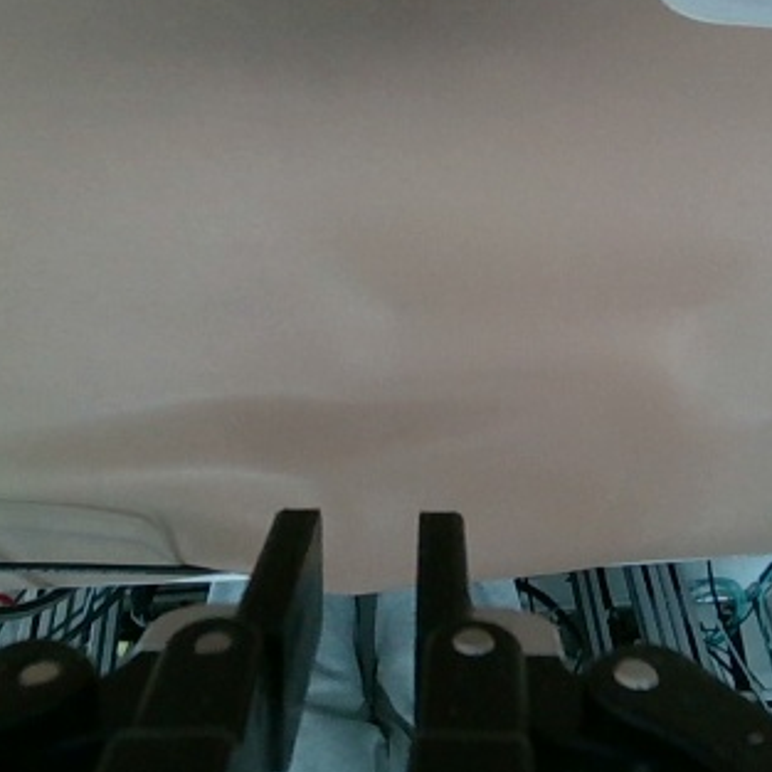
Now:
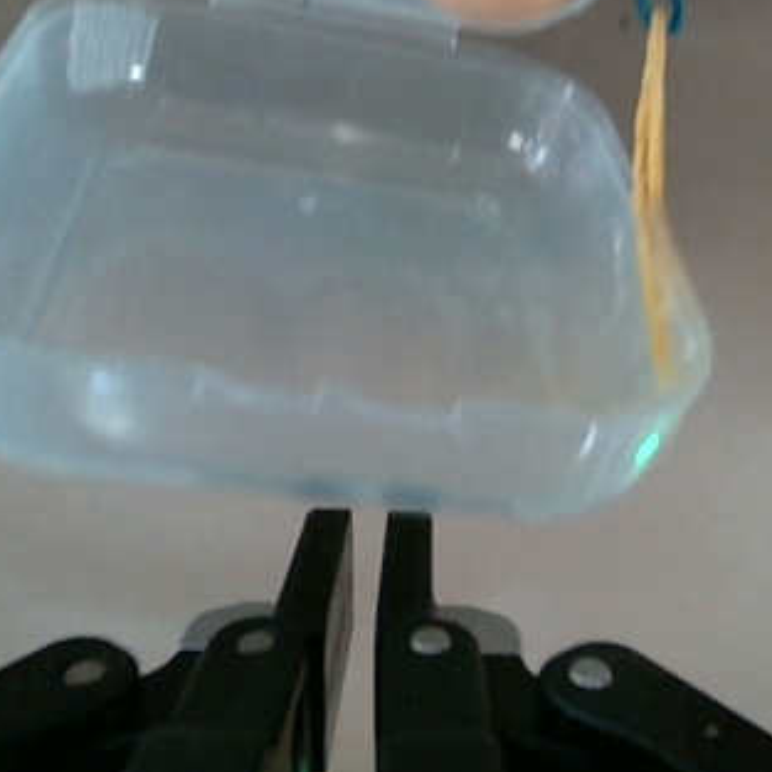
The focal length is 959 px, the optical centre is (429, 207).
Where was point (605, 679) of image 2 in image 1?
on the gripper
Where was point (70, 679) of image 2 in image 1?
on the gripper
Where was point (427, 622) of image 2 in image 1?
on the gripper
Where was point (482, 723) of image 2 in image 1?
on the gripper
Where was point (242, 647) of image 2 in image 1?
on the gripper
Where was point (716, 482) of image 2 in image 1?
out of view
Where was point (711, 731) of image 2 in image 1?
on the gripper
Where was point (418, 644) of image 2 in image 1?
on the gripper
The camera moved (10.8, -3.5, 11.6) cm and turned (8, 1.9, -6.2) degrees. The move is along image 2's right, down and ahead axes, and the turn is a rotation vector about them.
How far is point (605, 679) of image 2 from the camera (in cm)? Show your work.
In image 1: it moves with the camera, so can't triangulate
Depth by eye ~ 10.7 cm
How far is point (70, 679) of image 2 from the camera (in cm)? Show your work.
In image 1: it moves with the camera, so can't triangulate
Depth by eye ~ 10.7 cm
